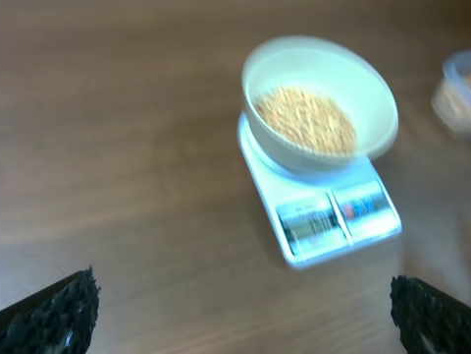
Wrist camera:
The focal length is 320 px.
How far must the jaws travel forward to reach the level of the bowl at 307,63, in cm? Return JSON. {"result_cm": 34.4}
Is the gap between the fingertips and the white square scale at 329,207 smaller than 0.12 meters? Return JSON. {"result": false}
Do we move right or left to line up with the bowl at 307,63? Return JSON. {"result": "right"}
